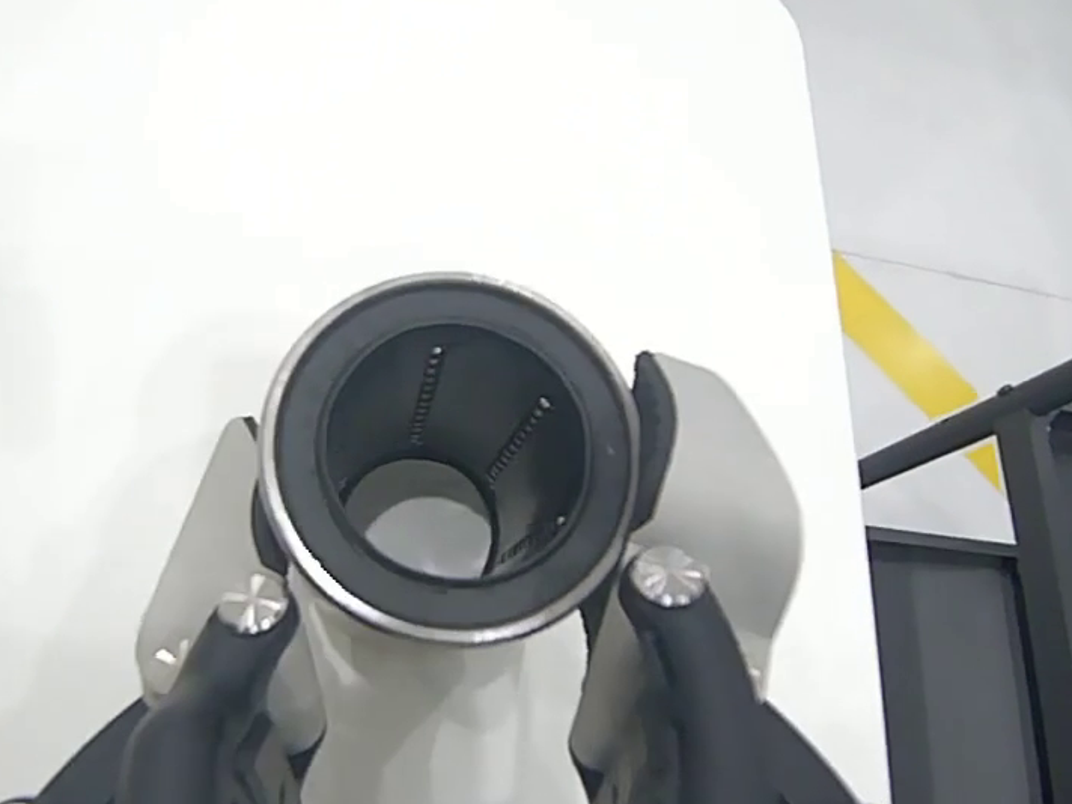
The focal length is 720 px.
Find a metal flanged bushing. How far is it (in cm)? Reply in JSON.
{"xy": [465, 395], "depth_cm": 12.1}
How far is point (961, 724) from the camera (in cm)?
83.7
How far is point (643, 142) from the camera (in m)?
0.209
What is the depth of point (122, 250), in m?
0.168
